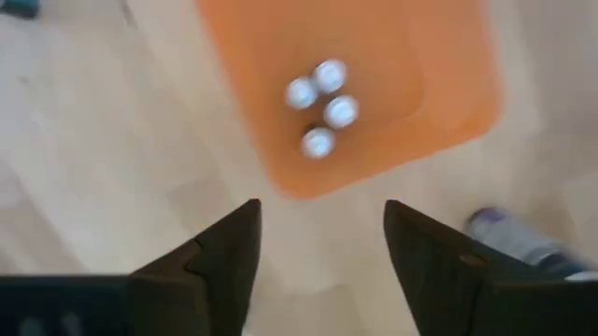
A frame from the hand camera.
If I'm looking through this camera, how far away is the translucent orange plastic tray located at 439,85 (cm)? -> 21.2
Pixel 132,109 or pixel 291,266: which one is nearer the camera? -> pixel 132,109
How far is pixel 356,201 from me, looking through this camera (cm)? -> 23.4
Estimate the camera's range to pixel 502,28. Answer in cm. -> 20.4
